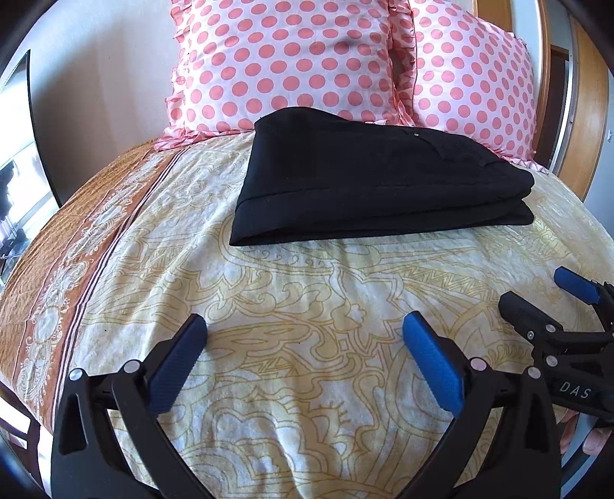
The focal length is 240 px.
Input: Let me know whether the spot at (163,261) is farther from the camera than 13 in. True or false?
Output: False
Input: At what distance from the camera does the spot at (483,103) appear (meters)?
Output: 0.311 m
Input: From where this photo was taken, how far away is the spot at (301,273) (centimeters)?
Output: 13.9 cm
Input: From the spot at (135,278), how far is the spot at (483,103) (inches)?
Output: 24.1 in
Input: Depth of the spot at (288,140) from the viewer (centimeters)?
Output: 20.7 cm
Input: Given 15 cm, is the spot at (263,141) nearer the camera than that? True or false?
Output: False
